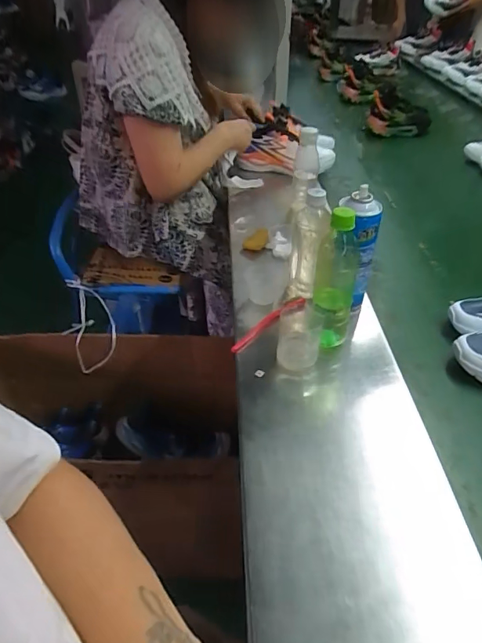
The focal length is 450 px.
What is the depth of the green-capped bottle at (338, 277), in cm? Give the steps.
Opposite edges: (346, 207), (325, 349)
Physical span across the line of sight ≈ 20.5 cm
Span in the image = √((346 - 325)² + (349 - 207)²) = 144 px
Depth = focal length · physical span / span in the image = 450 · 20.5 / 144 = 64.1 cm
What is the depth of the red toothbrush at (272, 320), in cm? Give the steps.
Opposite edges: (231, 349), (303, 297)
Physical span across the line of sight ≈ 14.2 cm
Span in the image = √((303 - 231)² + (349 - 297)²) = 89 px
Depth = focal length · physical span / span in the image = 450 · 14.2 / 89 = 71.8 cm
